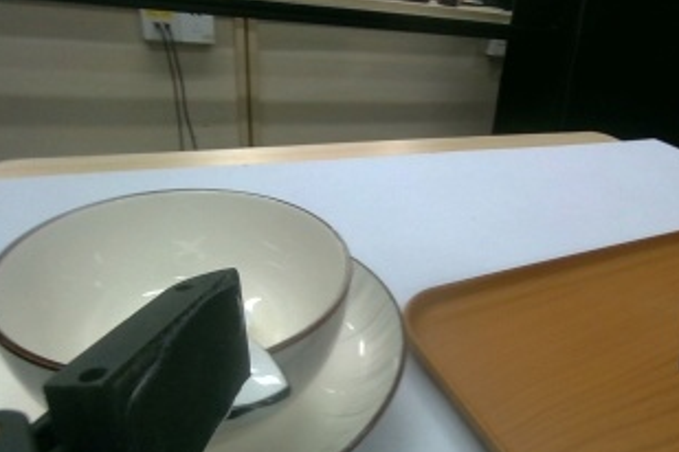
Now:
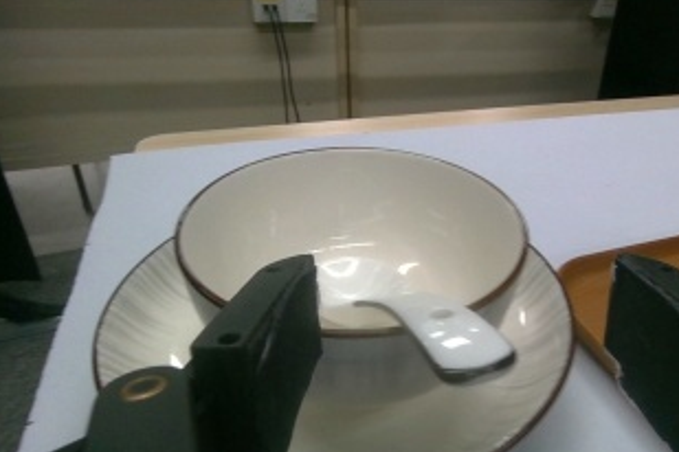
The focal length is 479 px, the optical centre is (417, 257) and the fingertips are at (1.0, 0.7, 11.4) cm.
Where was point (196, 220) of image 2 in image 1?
[6, 274]
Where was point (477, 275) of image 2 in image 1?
[307, 309]
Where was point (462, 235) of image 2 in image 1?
[301, 271]
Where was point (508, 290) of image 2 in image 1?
[327, 325]
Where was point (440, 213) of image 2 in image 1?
[282, 250]
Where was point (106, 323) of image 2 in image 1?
out of view
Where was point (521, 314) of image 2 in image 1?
[361, 346]
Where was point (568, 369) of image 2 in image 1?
[391, 395]
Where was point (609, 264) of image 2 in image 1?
[460, 293]
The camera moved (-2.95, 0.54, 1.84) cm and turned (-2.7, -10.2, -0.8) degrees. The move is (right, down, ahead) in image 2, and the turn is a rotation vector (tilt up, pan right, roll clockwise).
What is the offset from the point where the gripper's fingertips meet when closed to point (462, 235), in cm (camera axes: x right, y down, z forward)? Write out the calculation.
Match in image 1: (301, 271)
Lens distortion: small
With the camera's turn undone = (301, 271) rotated by (2.7, 10.2, 0.8) degrees = (388, 247)
Parallax in x = 388 − 462 = -74 px
Pixels from centre = 388 − 417 = -29 px
Depth = (focal length × move right − pixels from centre × move ahead) / parallax = (479 × (-2.95) − (-29) × 1.84) / (-74) = (-1413.05 − (-53.36)) / (-74) = -1359.69 / (-74) = 18.4 cm
Right of the camera = (x − centre x) × depth / focal length = (462 − 417) × 18.4 / 479 = 1.7 cm
Down from the camera = (y − centre y) × depth / focal length = (235 − 257) × 18.4 / 479 = -0.8 cm
Offset = (right, down, depth) − fingertips = (1.7, -0.8, 18.4) − (1.0, 0.7, 11.4) = (0.7, -1.5, 7.0) cm
Between the fingers? no
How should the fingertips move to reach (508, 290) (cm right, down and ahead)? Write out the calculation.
Match in image 1: (327, 325)
Lens distortion: small
With the camera's turn undone = (327, 325) rotated by (2.7, 10.2, 0.8) degrees = (413, 300)
Parallax in x = 413 − 508 = -95 px
Pixels from centre = 413 − 417 = -4 px
Depth = (focal length × move right − pixels from centre × move ahead) / parallax = (479 × (-2.95) − (-4) × 1.84) / (-95) = (-1413.05 − (-7.36)) / (-95) = -1405.69 / (-95) = 14.8 cm
Right of the camera = (x − centre x) × depth / focal length = (508 − 417) × 14.8 / 479 = 2.8 cm
Down from the camera = (y − centre y) × depth / focal length = (290 − 257) × 14.8 / 479 = 1.0 cm
Offset = (right, down, depth) − fingertips = (2.8, 1.0, 14.8) − (1.0, 0.7, 11.4) = (1.8, 0.3, 3.4) cm
Between the fingers? no
